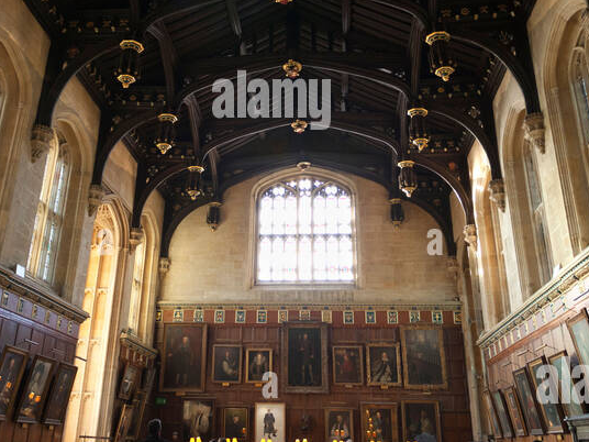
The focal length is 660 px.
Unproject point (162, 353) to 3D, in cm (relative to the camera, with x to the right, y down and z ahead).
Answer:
(-439, 423, 2196)

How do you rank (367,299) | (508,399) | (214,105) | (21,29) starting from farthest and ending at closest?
(367,299) → (214,105) → (508,399) → (21,29)

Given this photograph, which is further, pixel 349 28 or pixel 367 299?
pixel 367 299

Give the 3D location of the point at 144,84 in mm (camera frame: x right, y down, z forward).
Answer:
(-3909, -3592, 16574)

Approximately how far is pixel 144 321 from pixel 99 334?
10.6 feet

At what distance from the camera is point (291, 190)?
77.7ft

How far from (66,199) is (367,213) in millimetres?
11335

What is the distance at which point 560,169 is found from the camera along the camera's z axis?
1180cm

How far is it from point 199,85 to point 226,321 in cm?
899

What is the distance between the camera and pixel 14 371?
12.2 metres

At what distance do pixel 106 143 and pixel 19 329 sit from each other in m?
5.28

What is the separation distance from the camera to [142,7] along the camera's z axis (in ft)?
43.9

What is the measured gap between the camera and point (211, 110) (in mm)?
19463

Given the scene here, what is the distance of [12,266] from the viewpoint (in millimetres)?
11851

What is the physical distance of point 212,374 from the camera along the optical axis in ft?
71.4

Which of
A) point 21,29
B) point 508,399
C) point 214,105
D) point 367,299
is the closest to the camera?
point 21,29

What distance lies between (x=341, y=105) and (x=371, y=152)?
3.82m

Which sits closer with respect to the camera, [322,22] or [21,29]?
[21,29]

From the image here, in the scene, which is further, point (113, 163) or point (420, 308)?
point (420, 308)

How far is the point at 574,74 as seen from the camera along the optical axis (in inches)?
461

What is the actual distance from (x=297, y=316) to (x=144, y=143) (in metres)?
7.61

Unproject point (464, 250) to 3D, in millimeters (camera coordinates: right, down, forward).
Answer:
(5550, 849, 22053)

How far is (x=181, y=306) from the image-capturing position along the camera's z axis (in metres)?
22.4
